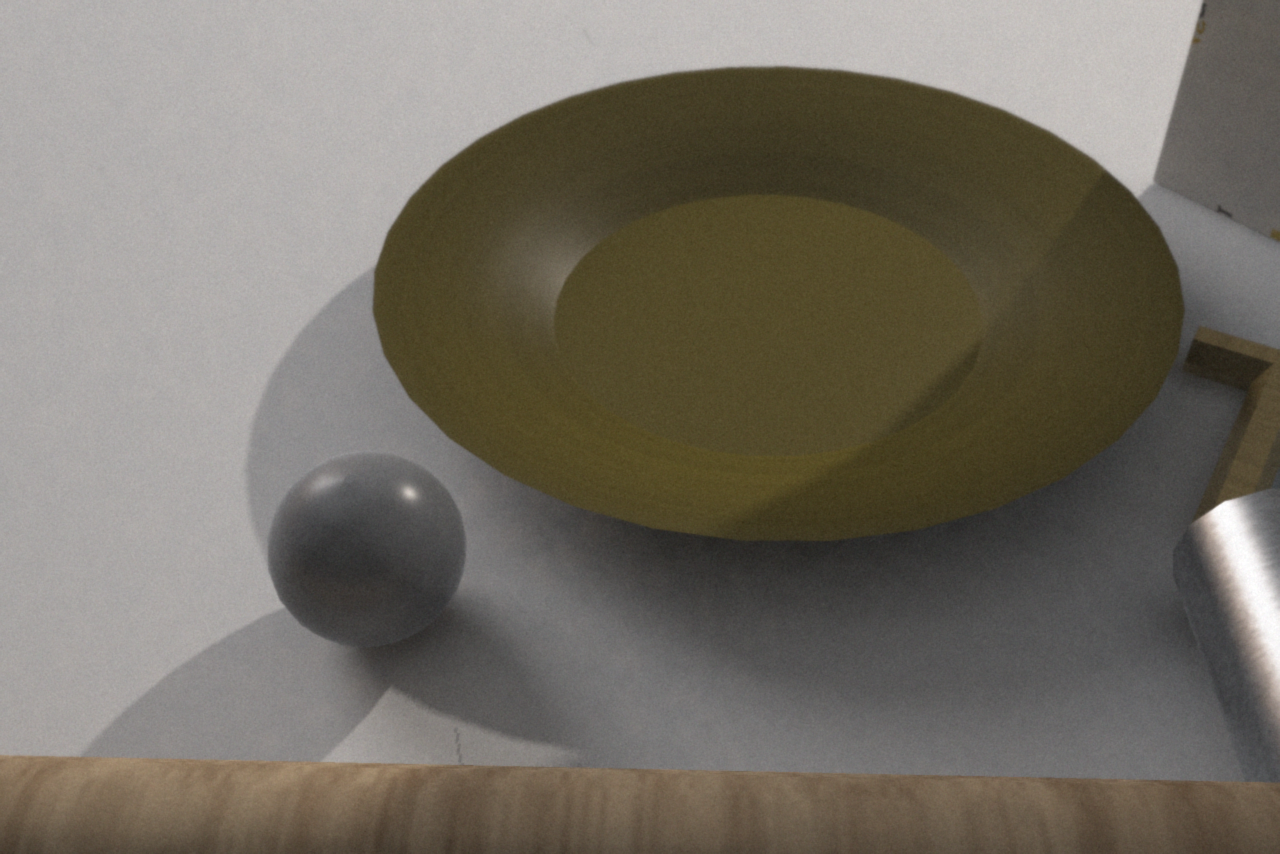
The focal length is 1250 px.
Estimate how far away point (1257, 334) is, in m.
0.249
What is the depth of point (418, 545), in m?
0.183
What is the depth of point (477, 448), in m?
0.205
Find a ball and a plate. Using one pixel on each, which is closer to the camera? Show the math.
Ball: pixel (366, 548), depth ≈ 18.0 cm
Plate: pixel (778, 303), depth ≈ 25.6 cm
Compare the depths: 18.0 < 25.6
Closer to the camera: ball
